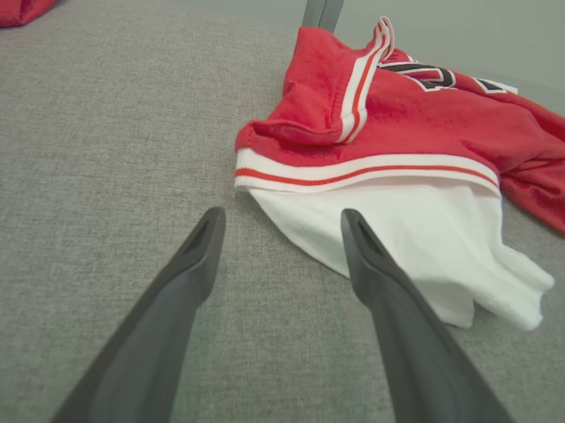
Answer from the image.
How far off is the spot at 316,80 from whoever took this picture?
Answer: 17.5 cm
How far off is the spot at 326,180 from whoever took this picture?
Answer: 14.7 cm
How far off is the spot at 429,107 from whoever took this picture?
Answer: 18.2 cm
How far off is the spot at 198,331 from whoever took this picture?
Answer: 10.6 cm
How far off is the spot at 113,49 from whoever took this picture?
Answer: 19.6 cm
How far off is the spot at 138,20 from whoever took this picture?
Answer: 23.8 cm
